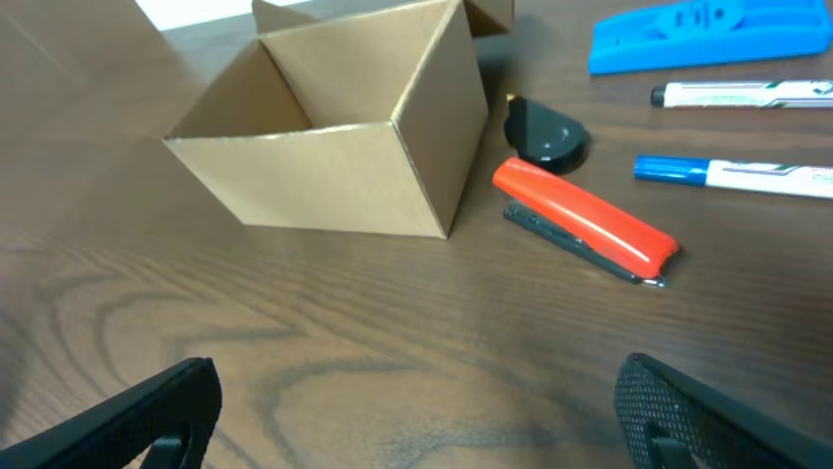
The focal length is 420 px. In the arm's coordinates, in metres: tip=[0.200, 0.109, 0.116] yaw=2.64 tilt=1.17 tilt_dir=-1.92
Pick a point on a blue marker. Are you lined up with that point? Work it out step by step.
Blue marker: pixel (790, 180)
Spot straight below the gripper: below the image
Gap right in the image ≈ 0.167 m
Gap up in the image ≈ 0.130 m
Image right, in the arm's axes = (cos(yaw), sin(yaw)) = (cos(2.64), sin(2.64)) = (-0.877, 0.481)
Image up, in the arm's axes = (-sin(yaw), cos(yaw)) = (-0.481, -0.877)
Move = gap right · image right + gap up · image up = 0.167 · (-0.877, 0.481) + 0.130 · (-0.481, -0.877) = (-0.209, -0.034) m
Goal = tip + move = (0.200, 0.109) + (-0.209, -0.034) = (-0.009, 0.075) m
Distance to move = √((-0.209)² + (-0.034)²) = 0.212 m
Lined up (within 0.02 m)? 0.212 ≥ 0.02, so no
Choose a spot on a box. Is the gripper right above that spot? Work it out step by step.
Box: pixel (326, 137)
Spot straight below the gripper: below the image
Gap right in the image ≈ -0.062 m
Gap up in the image ≈ 0.157 m
Image right, in the arm's axes = (cos(yaw), sin(yaw)) = (cos(2.64), sin(2.64)) = (-0.877, 0.481)
Image up, in the arm's axes = (-sin(yaw), cos(yaw)) = (-0.481, -0.877)
Move = gap right · image right + gap up · image up = -0.062 · (-0.877, 0.481) + 0.157 · (-0.481, -0.877) = (-0.021, -0.168) m
Goal = tip + move = (0.200, 0.109) + (-0.021, -0.168) = (0.179, -0.059) m
Distance to move = √((-0.021)² + (-0.168)²) = 0.169 m
Lined up (within 0.02 m)? 0.169 ≥ 0.02, so no
